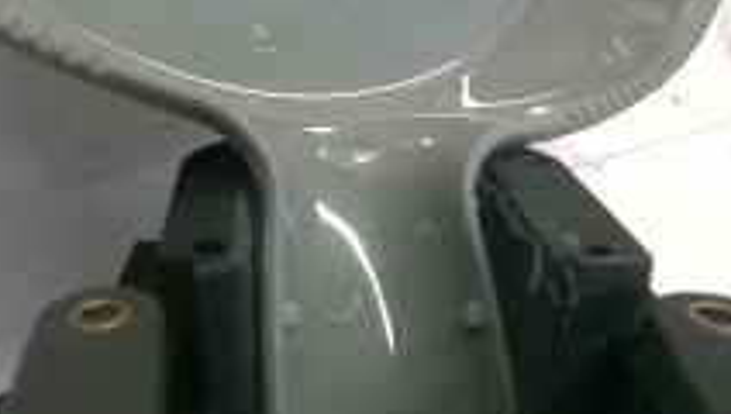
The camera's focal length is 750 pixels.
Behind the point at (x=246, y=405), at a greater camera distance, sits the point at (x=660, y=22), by 56 millimeters.
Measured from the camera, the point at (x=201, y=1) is 120 millimeters away.
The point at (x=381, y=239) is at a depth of 99 millimeters.
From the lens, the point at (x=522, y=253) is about 94 millimeters away.
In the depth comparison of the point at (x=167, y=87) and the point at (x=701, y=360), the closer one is the point at (x=701, y=360).
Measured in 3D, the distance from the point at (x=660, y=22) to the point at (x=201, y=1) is 81 millimeters.
